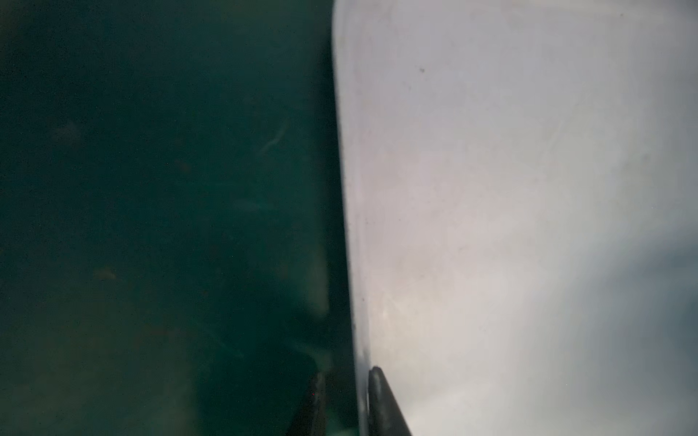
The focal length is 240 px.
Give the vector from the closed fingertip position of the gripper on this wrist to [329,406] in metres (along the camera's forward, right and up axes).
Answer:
(0.003, -0.005, -0.010)

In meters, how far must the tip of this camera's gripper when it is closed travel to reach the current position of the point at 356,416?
0.019

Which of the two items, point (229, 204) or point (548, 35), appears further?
point (548, 35)

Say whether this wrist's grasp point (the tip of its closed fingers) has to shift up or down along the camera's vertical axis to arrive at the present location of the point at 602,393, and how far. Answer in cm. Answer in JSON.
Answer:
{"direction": "down", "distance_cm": 2.2}

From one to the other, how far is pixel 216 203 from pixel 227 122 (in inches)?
0.95

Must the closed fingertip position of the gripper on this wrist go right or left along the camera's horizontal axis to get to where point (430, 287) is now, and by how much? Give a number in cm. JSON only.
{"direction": "right", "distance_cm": 3.5}

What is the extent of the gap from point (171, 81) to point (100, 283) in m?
0.060

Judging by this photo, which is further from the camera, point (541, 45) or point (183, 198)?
point (541, 45)

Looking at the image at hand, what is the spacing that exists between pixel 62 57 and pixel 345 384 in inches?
5.11

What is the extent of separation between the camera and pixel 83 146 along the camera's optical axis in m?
0.069

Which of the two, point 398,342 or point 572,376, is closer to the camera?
point 398,342

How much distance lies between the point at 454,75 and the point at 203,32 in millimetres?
86

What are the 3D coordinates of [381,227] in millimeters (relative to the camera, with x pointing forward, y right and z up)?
(91, 14, 4)

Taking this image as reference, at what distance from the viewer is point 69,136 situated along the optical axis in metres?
0.068

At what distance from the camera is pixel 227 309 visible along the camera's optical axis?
83mm

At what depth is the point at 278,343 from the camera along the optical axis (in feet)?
0.291

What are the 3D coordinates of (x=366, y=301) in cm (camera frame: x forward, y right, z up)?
(9.2, 0.8, -2.2)

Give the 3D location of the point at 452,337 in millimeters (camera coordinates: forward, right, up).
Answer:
(100, 44, -37)

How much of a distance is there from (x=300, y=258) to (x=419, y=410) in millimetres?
80

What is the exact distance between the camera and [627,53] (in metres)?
0.115

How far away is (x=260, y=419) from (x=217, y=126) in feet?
0.314

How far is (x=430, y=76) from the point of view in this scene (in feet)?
0.294

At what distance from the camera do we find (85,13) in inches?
2.64

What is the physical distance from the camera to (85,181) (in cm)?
7.0

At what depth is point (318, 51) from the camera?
0.083 meters
